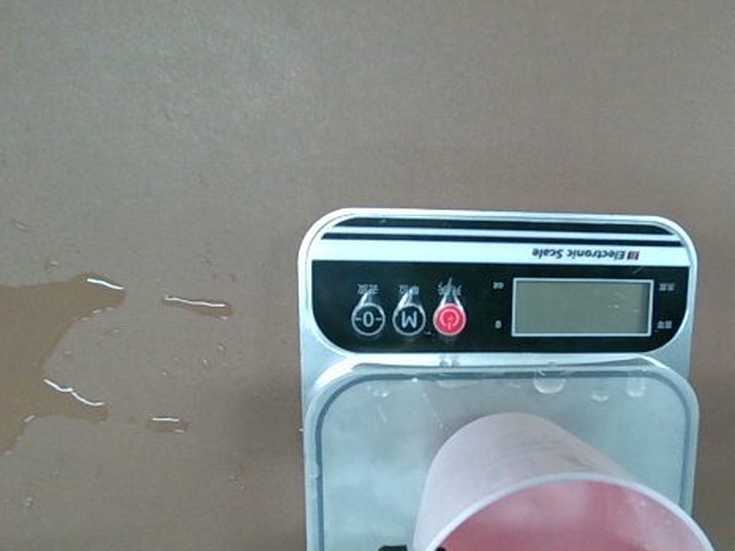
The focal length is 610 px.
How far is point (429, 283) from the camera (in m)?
0.22
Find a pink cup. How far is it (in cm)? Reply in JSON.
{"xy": [561, 545], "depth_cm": 22.8}
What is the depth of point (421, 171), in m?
0.23
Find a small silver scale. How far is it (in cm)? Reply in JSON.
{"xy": [446, 319], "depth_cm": 22.5}
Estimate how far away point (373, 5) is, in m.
0.22
